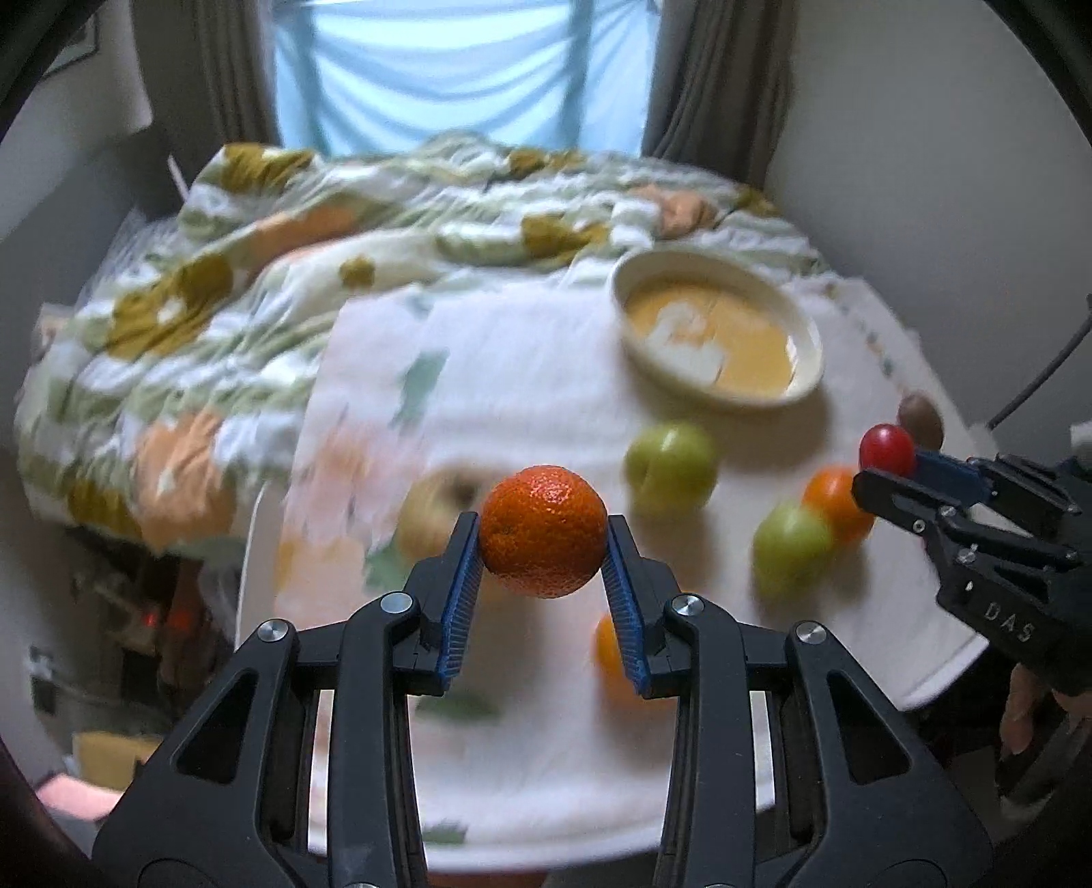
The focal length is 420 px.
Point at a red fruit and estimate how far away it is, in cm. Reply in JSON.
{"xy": [885, 445], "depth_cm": 13.2}
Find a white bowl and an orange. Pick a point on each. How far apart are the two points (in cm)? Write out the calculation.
White bowl: at (646, 266), depth ≈ 36.7 cm
Orange: at (544, 519), depth ≈ 9.6 cm
Offset in the image plane ≈ 19.0 cm
Depth offset = 36.7 - 9.6 = 27.1 cm
Straight-line distance = √(offset in the image plane² + depth offset²) = √(19.0² + 27.1²) = 33.1 cm
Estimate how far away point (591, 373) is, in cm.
30.9
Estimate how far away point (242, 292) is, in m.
0.649
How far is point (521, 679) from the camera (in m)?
0.184
